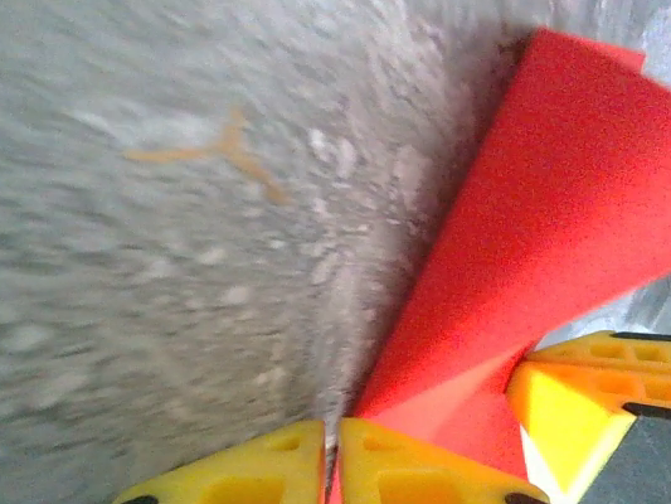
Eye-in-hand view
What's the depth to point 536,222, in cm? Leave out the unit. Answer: 8.0
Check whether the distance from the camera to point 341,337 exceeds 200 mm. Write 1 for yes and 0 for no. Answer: 0
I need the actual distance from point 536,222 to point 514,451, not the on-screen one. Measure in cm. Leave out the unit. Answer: 12.2
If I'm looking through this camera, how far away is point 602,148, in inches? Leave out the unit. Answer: 2.9
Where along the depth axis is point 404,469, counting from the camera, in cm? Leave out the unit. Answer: 7.0
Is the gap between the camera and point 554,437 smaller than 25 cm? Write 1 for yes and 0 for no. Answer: 1
